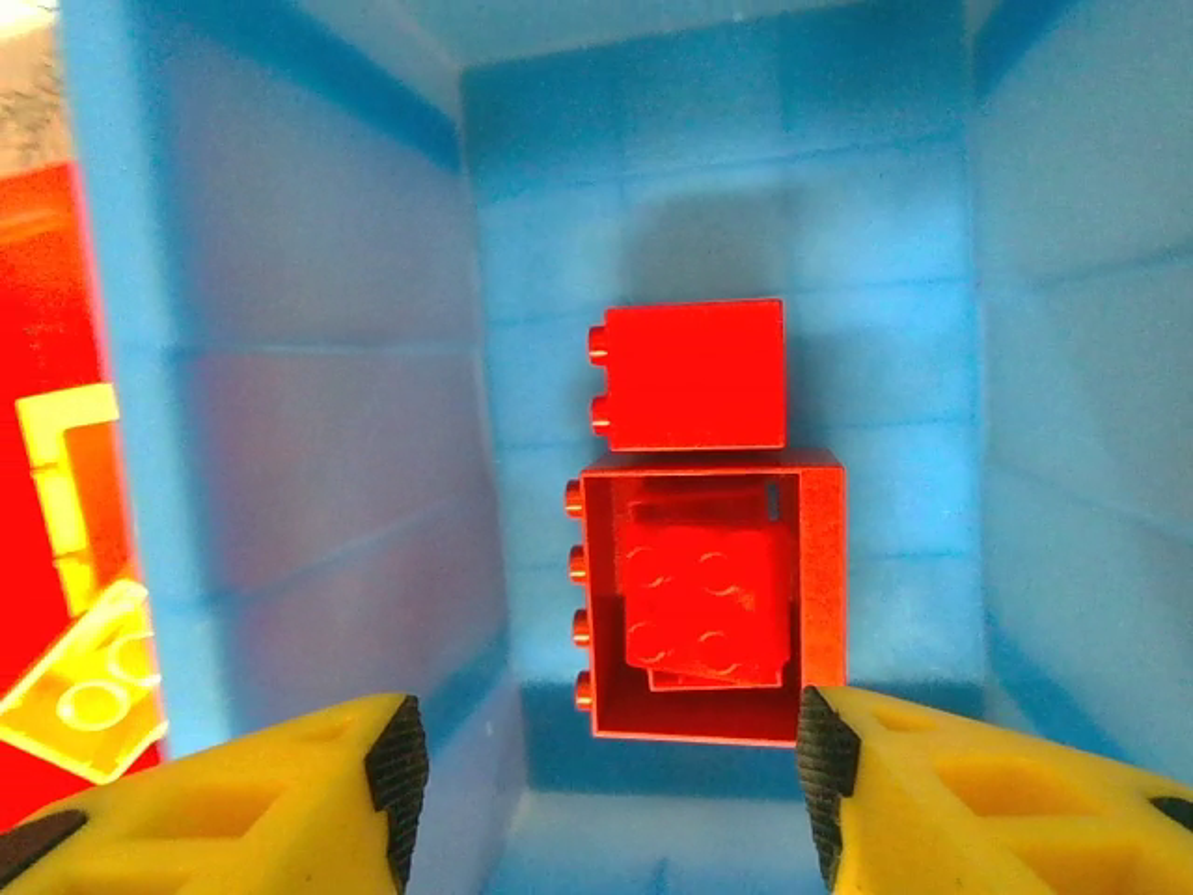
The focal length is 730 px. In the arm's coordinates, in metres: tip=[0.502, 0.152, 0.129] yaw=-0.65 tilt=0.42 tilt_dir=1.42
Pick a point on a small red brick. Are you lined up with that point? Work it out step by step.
Small red brick: pixel (705, 606)
Spot straight below the gripper: (671, 591)
Gap right in the image ~ 0.007 m
Gap up in the image ~ -0.005 m
Image right, in the arm's axes = (cos(yaw), sin(yaw)) = (cos(-0.65), sin(-0.65)) = (0.796, -0.605)
Image up, in the arm's axes = (-sin(yaw), cos(yaw)) = (0.605, 0.796)
Move = gap right * image right + gap up * image up = 0.007 * (0.796, -0.605) + (-0.005) * (0.605, 0.796) = (0.003, -0.008) m
Target = tip + move = (0.502, 0.152) + (0.003, -0.008) = (0.505, 0.144) m
Distance to move = sqrt(0.003**2 + (-0.008)**2) = 0.009 m
Lined up (within 0.02 m)? 0.009 < 0.02, so yes
